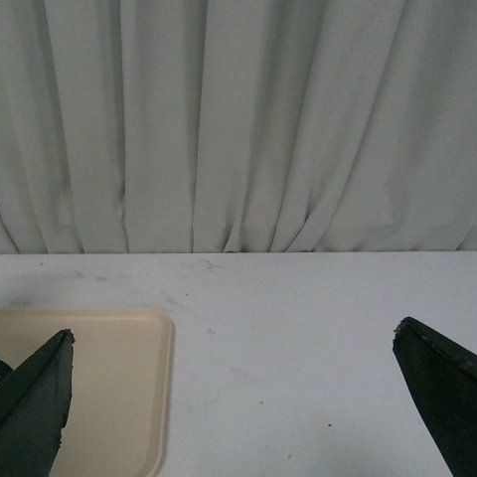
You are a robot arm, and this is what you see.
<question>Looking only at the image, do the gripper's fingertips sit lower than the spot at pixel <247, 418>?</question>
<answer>Nope.</answer>
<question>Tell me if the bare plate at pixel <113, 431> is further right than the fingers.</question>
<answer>Nope.</answer>
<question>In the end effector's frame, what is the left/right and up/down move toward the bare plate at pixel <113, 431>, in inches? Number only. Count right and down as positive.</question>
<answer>[-2.9, 10.1]</answer>
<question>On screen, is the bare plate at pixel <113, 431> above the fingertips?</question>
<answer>Nope.</answer>
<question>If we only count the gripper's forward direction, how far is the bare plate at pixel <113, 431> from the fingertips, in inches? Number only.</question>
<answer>5.8</answer>
